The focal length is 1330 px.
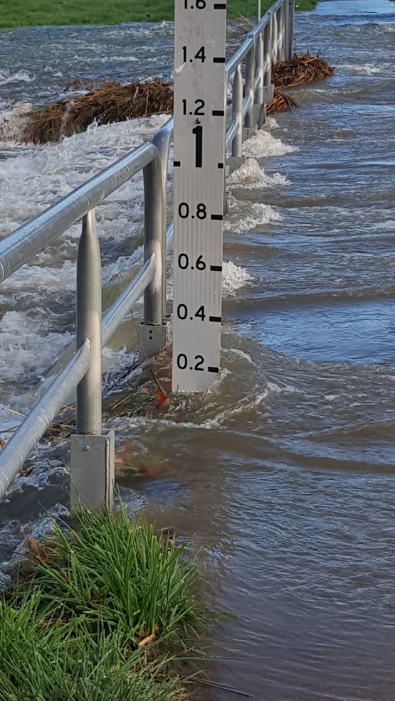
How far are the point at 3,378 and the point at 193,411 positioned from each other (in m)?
1.59

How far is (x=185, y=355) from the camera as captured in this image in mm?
5157

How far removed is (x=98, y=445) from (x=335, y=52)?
17.8 meters

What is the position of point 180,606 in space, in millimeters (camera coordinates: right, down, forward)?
(-45, 670, 3512)

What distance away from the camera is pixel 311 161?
11580 millimetres

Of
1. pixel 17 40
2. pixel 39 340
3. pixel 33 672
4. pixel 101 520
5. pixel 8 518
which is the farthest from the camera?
pixel 17 40

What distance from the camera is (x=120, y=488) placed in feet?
14.7

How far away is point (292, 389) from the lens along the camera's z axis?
217 inches

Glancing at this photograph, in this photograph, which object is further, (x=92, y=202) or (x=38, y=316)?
(x=38, y=316)

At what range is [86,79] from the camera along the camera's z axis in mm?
19104

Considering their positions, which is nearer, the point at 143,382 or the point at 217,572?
the point at 217,572

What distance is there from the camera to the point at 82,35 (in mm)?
26163

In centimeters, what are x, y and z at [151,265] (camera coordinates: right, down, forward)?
(-18, -34, 539)

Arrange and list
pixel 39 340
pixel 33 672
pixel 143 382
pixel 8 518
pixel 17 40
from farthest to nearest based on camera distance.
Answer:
pixel 17 40, pixel 39 340, pixel 143 382, pixel 8 518, pixel 33 672

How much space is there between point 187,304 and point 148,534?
1.64 meters

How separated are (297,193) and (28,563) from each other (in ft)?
21.9

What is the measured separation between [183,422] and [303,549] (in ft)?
3.98

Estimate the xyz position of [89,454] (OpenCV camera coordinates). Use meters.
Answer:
(-0.32, 0.31, 3.99)

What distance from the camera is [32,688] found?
291cm

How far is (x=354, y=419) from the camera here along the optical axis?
16.9ft

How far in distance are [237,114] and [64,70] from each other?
11138mm

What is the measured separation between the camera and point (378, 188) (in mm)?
10236

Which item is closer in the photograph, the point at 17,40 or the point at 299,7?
the point at 17,40
